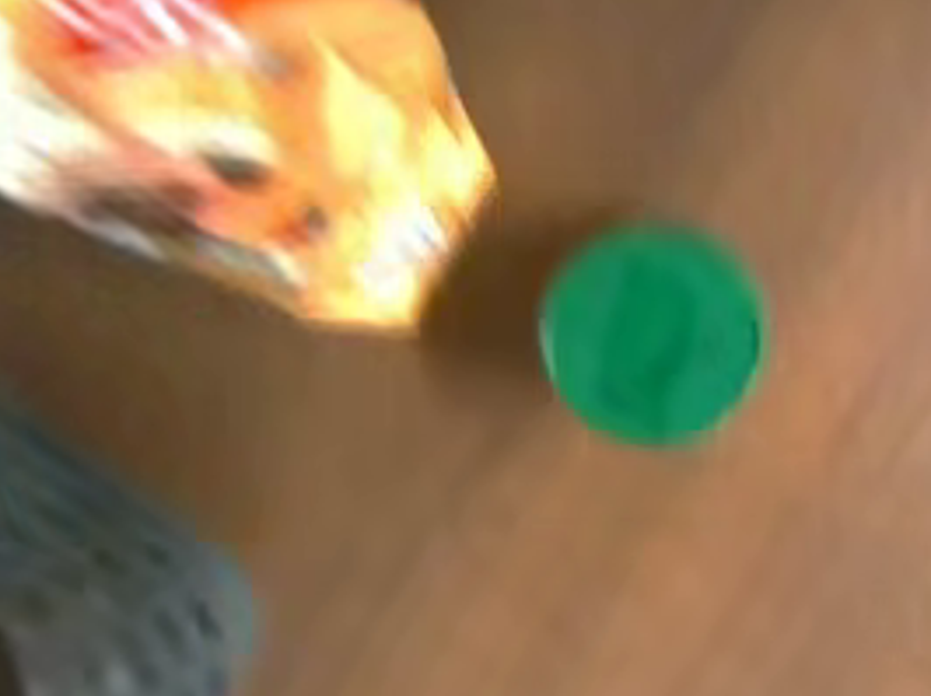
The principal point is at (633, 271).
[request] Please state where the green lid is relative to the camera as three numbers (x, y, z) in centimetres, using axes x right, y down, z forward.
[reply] (0.6, 1.7, 33.5)
